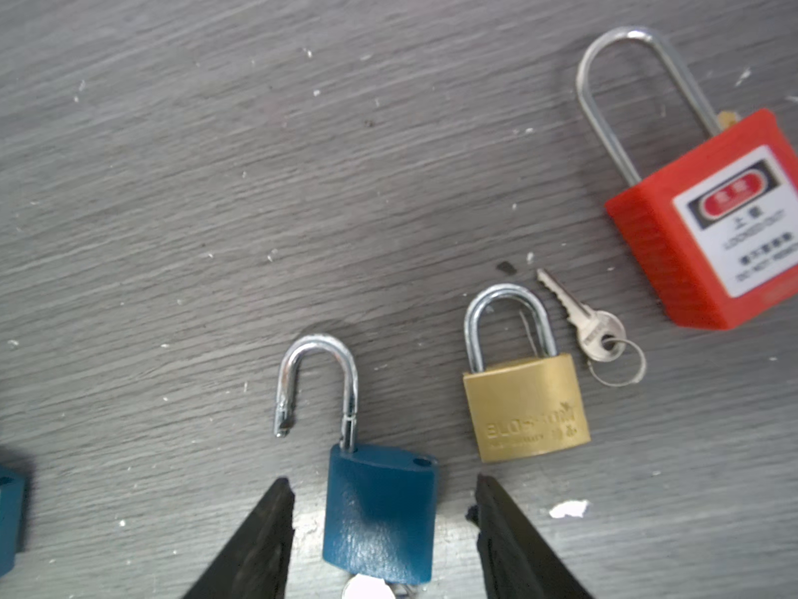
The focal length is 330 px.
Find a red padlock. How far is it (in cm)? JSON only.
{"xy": [734, 235], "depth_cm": 9.1}
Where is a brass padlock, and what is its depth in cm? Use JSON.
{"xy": [528, 419], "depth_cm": 10.7}
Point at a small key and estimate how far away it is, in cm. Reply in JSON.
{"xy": [598, 325], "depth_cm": 11.2}
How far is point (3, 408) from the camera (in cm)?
14.0
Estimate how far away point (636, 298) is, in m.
0.113
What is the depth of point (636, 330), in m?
0.113
